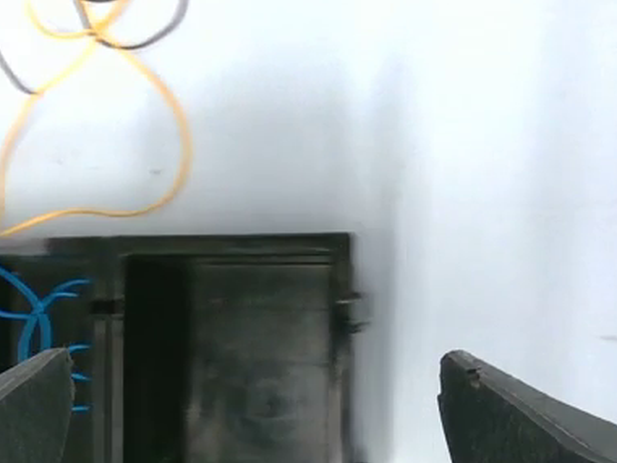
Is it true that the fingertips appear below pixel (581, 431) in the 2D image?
no
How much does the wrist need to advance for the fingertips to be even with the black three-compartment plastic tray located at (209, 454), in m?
~0.079 m
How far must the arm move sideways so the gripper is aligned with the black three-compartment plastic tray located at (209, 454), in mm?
left: 27 mm
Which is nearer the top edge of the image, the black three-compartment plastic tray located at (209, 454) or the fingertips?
the fingertips
